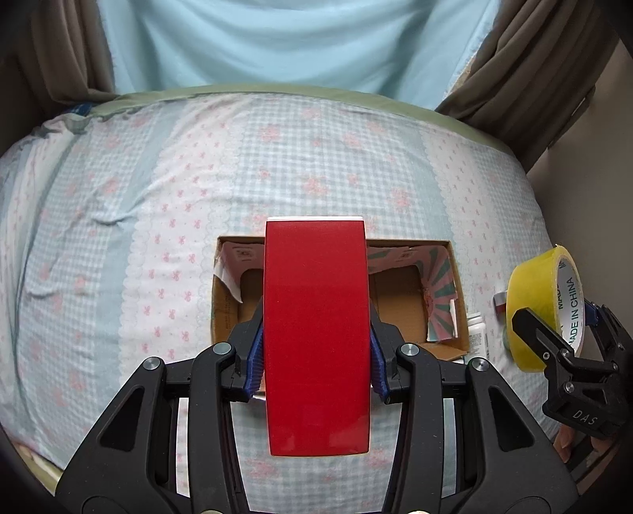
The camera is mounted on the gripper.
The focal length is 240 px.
Query: Is it pixel x=284, y=267 or pixel x=408, y=299 that's farther from the camera? Use a full sentence.
Result: Measured from the camera, the farther of pixel x=284, y=267 and pixel x=408, y=299 is pixel x=408, y=299.
Query: Need depth of pixel x=166, y=96 from the camera. (Unit: centimeters) Use a full sentence.
Result: Relative to the camera, pixel x=166, y=96 sits at a depth of 46.9 centimeters.
Query: Tell me which of pixel x=355, y=353 and pixel x=488, y=103 is more distant from the lens. Use a full sentence.
Result: Measured from the camera, the farther of pixel x=355, y=353 and pixel x=488, y=103 is pixel x=488, y=103.
Query: Could you work out the distance between pixel x=284, y=267 and pixel x=488, y=103? (Unit: centimeters) Use a full sentence.
Result: Measured in 3D, the distance from pixel x=284, y=267 to pixel x=488, y=103 is 84.7 centimeters.
Query: How far is pixel x=260, y=76 from where the picture was taken? (Unit: centimeters) Use a full sentence.
Result: The estimated depth of pixel x=260, y=76 from the camera is 69.8 centimeters.
Query: Please estimate how far pixel x=166, y=96 lies from pixel x=408, y=299. (Unit: centimeters) Use a full sentence.
Result: The estimated distance from pixel x=408, y=299 to pixel x=166, y=96 is 73.6 centimeters.
Query: Give the depth of pixel x=302, y=308 relative to the camera. (Unit: centimeters) Use a full sentence.
Result: The camera is separated from pixel x=302, y=308 by 8.7 centimeters.
